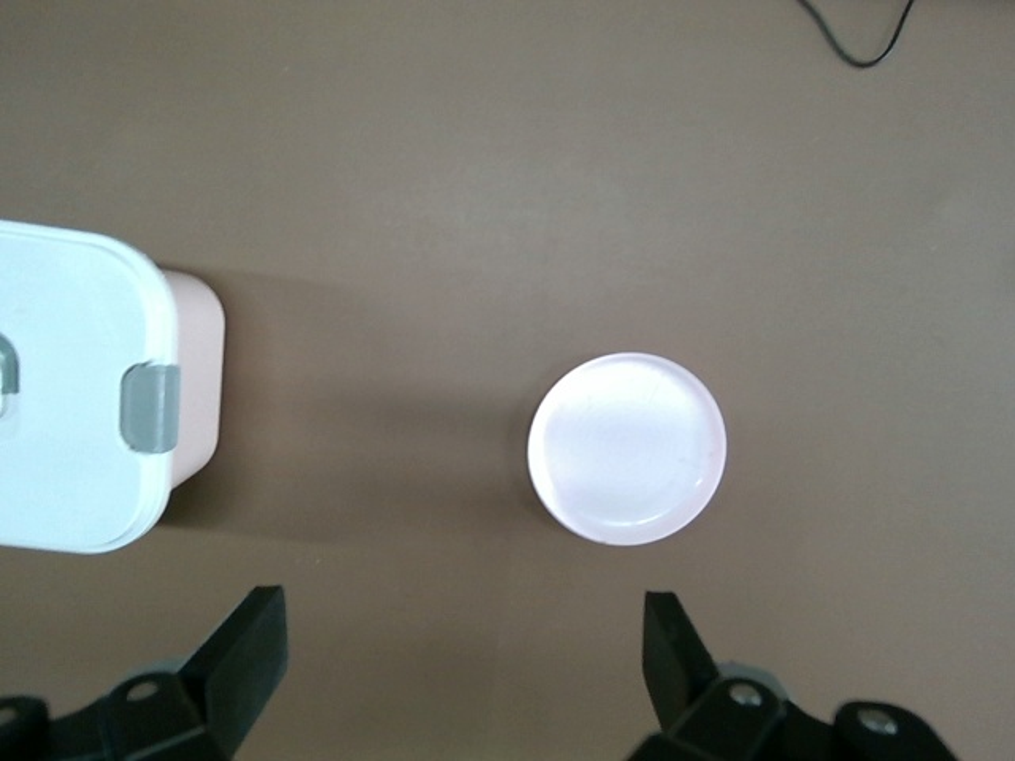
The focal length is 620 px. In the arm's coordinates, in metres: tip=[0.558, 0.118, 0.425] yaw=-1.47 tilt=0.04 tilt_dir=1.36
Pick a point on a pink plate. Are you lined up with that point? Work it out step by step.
Pink plate: at (630, 447)
Going straight down, the gripper lands at: (511, 398)
Gap right in the picture ≈ 0.115 m
Gap up in the picture ≈ -0.050 m
Picture right, in the arm's axes = (cos(yaw), sin(yaw)) = (cos(-1.47), sin(-1.47)) = (0.101, -0.995)
Picture up, in the arm's axes = (-sin(yaw), cos(yaw)) = (0.995, 0.101)
Move = gap right · picture right + gap up · picture up = 0.115 · (0.101, -0.995) + (-0.050) · (0.995, 0.101) = (-0.038, -0.119) m
New position = tip + move = (0.558, 0.118) + (-0.038, -0.119) = (0.520, -0.001) m
Distance to move = √((-0.038)² + (-0.119)²) = 0.125 m
Lined up (within 0.02 m)? 0.125 ≥ 0.02, so no
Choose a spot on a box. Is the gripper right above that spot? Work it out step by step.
Box: at (70, 411)
Going straight down, the gripper lands at: (511, 398)
Gap right in the picture ≈ -0.319 m
Gap up in the picture ≈ 0.014 m (measured parallel to the ground, though from here the point appears below the landing spot)
Picture right, in the arm's axes = (cos(yaw), sin(yaw)) = (cos(-1.47), sin(-1.47)) = (0.101, -0.995)
Picture up, in the arm's axes = (-sin(yaw), cos(yaw)) = (0.995, 0.101)
Move = gap right · picture right + gap up · picture up = -0.319 · (0.101, -0.995) + 0.014 · (0.995, 0.101) = (-0.018, 0.319) m
New position = tip + move = (0.558, 0.118) + (-0.018, 0.319) = (0.540, 0.437) m
Distance to move = √((-0.018)² + 0.319²) = 0.320 m
Lined up (within 0.02 m)? 0.320 ≥ 0.02, so no
